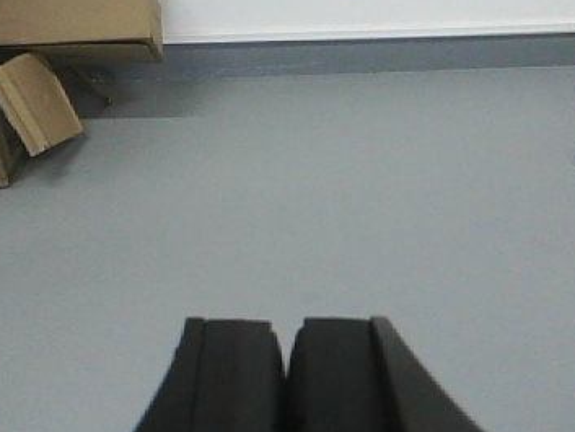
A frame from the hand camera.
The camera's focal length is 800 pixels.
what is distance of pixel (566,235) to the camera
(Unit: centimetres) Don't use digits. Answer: One hundred sixty-six centimetres.
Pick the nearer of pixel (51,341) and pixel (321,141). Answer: Pixel (51,341).
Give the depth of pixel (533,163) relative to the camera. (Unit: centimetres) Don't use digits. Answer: One hundred eighty-nine centimetres.
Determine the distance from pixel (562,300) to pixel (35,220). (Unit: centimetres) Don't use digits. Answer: One hundred eight centimetres.
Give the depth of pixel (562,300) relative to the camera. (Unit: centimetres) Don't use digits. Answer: One hundred fifty centimetres.
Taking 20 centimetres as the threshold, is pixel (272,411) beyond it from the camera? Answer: No.
